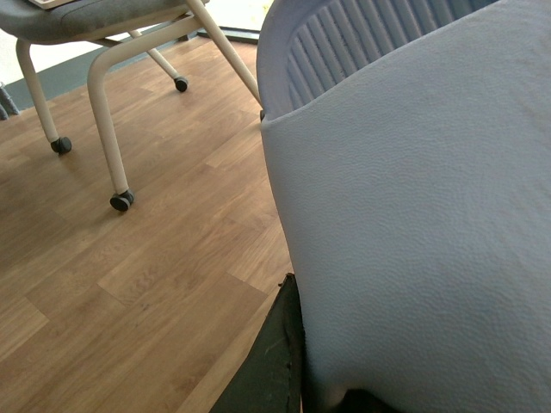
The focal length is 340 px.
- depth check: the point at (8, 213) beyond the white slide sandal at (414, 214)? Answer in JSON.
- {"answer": true}
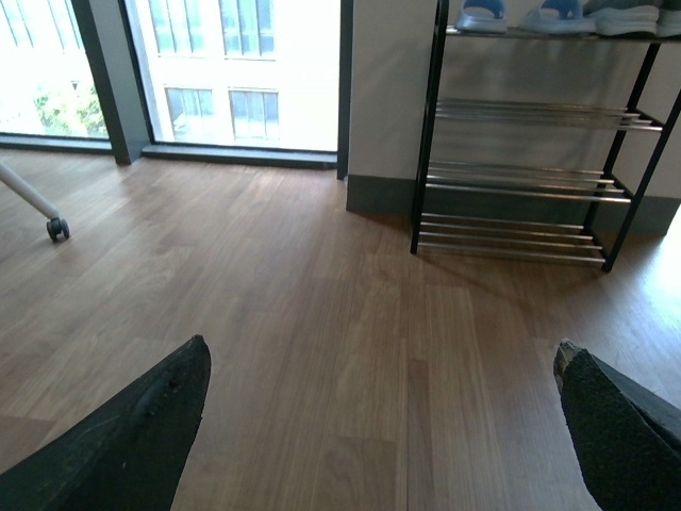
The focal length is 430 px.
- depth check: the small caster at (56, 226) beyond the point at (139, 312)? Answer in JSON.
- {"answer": true}
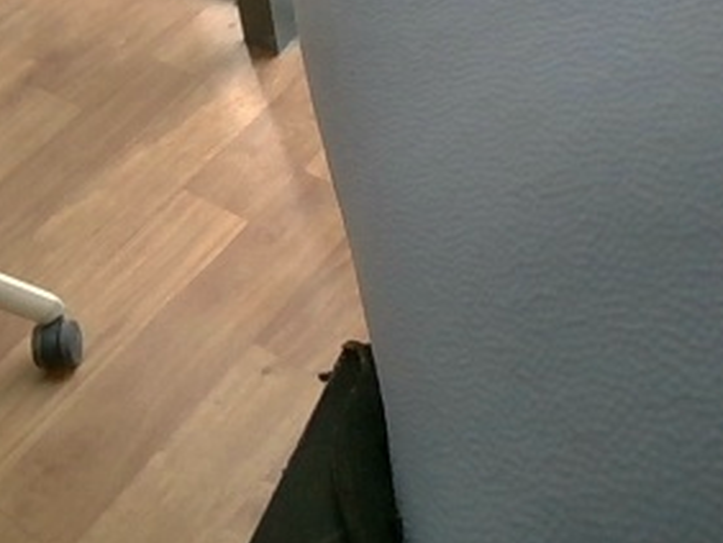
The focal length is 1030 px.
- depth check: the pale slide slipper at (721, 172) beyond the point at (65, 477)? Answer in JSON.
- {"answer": false}
